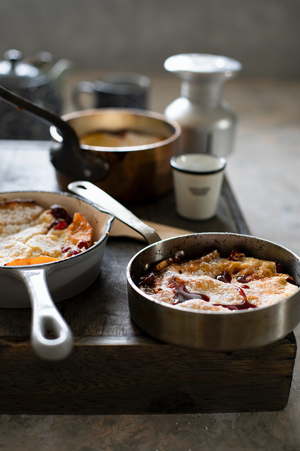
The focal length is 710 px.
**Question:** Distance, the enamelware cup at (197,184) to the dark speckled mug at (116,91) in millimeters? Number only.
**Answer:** 538

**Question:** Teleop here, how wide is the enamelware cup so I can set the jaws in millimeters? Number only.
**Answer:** 78

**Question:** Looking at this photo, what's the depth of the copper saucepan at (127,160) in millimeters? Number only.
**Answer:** 839

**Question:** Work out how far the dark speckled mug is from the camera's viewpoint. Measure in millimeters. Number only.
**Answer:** 1313

